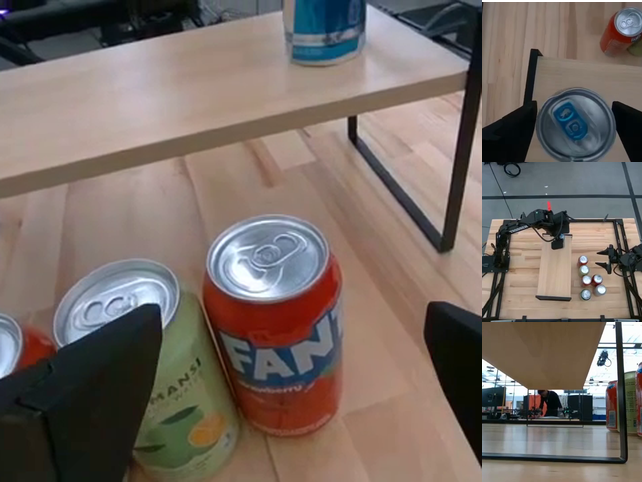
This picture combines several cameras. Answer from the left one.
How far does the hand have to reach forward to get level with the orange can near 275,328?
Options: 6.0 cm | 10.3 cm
6.0 cm
